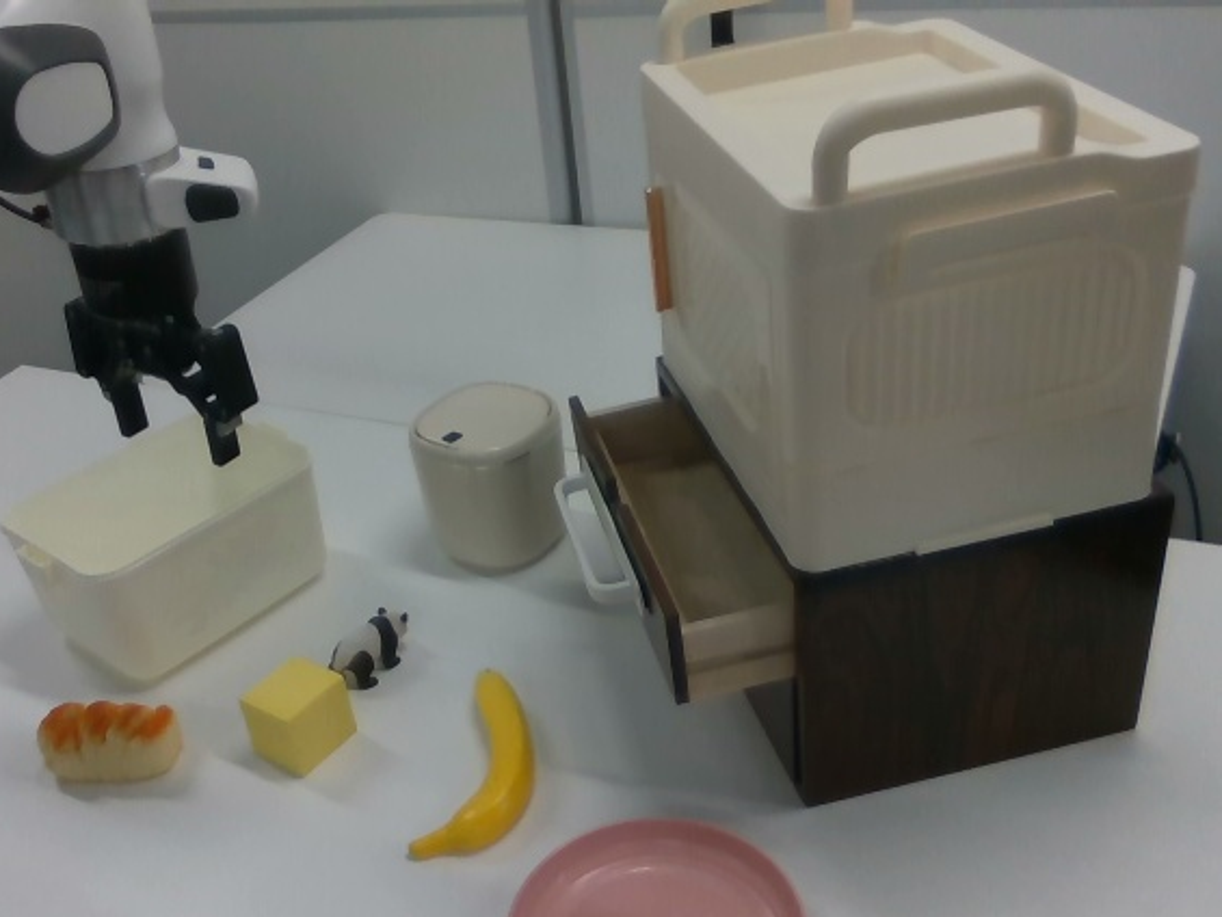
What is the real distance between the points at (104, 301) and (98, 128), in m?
0.136
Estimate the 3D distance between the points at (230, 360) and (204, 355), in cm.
2.0
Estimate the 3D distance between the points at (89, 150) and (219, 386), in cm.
17.5
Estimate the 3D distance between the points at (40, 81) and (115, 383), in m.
0.271
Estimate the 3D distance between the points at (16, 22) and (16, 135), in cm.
6.4
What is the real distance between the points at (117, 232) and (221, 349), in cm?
9.8
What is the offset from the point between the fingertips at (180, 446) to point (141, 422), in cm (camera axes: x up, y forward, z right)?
1.9, 2.1, -3.5
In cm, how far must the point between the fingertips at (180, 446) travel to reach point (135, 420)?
4.5
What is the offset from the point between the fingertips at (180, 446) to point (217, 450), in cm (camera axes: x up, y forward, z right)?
-0.5, -3.7, 3.6
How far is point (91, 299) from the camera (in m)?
0.860
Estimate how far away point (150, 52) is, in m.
0.796
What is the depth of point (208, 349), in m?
0.860
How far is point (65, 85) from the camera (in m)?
0.724
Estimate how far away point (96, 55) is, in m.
0.742
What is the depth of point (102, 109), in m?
0.752
